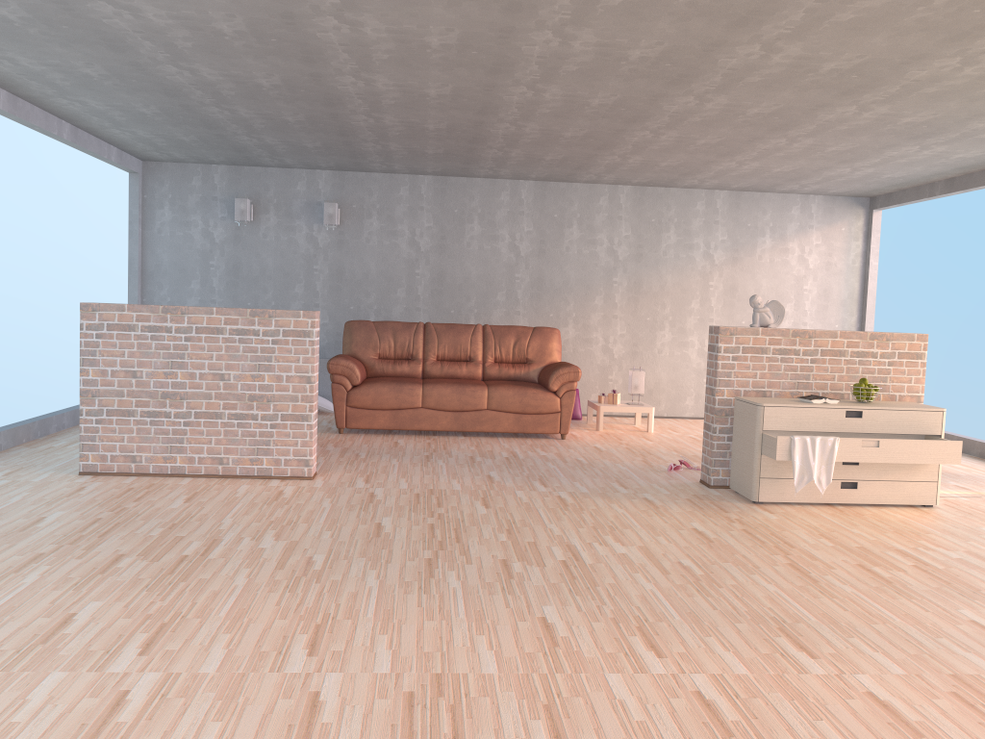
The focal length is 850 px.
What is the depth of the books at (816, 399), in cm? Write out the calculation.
Endpoints: (799, 398), (838, 401)
True size ≈ 24.8 cm
Size in the image = sqrt((838 - 799)^2 + (401 - 398)^2) = 39 px
Depth = focal length * true size / size in the image = 850 * 24.8 / 39 = 540.5 cm
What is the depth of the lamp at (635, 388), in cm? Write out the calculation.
Endpoints: (637, 368), (636, 403)
True size ≈ 34.3 cm
Size in the image = sqrt((637 - 636)^2 + (403 - 368)^2) = 35 px
Depth = focal length * true size / size in the image = 850 * 34.3 / 35 = 833.0 cm
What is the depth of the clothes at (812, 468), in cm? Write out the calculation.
Endpoints: (821, 436), (821, 495)
True size ≈ 34.1 cm
Size in the image = 495 - 436 = 59 px
Depth = focal length * true size / size in the image = 850 * 34.1 / 59 = 491.3 cm
